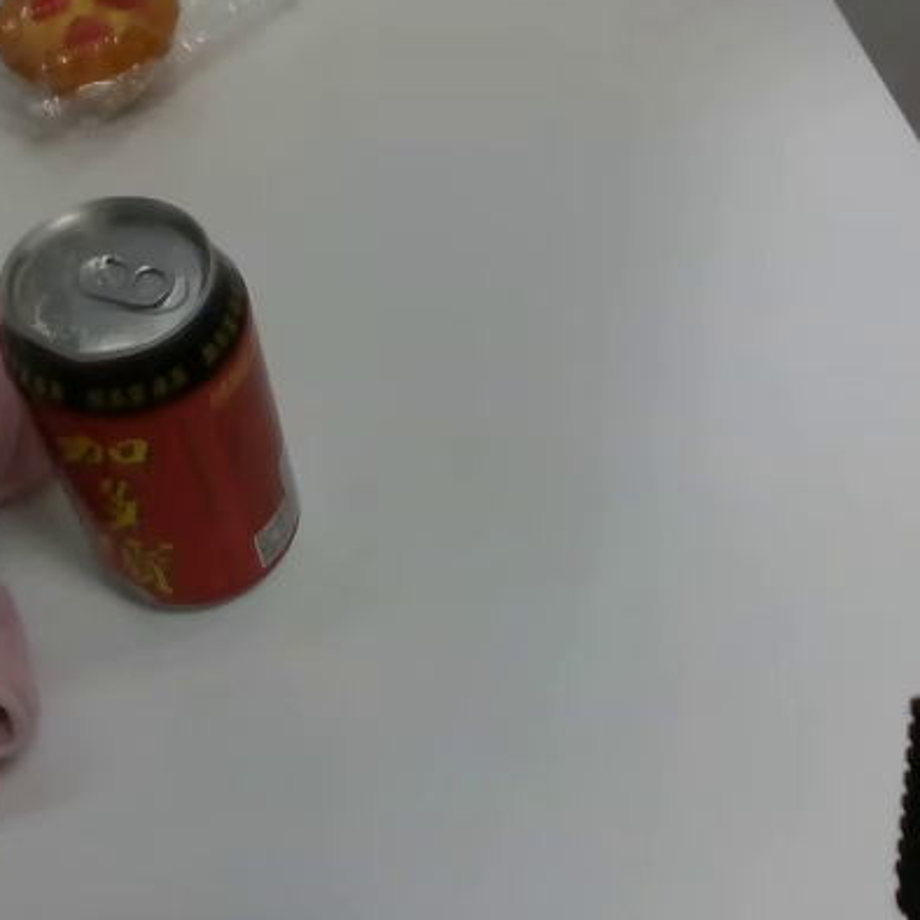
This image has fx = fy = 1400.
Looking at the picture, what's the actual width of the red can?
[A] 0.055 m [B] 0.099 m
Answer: A
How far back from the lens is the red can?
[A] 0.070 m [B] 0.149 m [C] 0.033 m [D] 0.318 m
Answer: D
